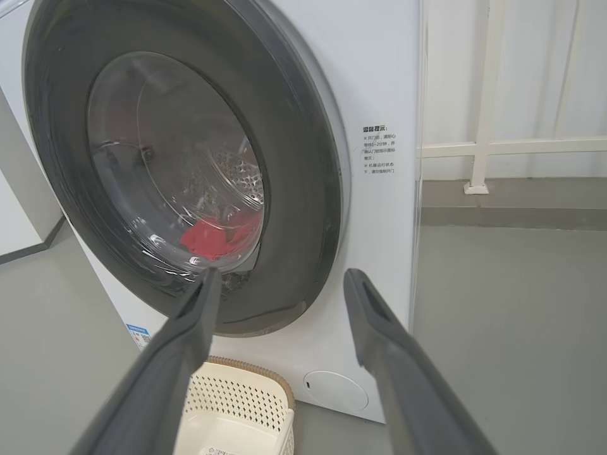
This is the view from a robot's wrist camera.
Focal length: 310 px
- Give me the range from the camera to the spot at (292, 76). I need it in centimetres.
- around 24.2 cm
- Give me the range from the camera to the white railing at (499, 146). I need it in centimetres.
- around 88.8 cm
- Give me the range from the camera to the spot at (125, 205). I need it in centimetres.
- around 44.8 cm
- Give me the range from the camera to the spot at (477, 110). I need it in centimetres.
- around 88.3 cm
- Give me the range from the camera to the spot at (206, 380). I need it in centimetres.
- around 52.9 cm
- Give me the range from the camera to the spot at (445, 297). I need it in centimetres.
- around 69.9 cm
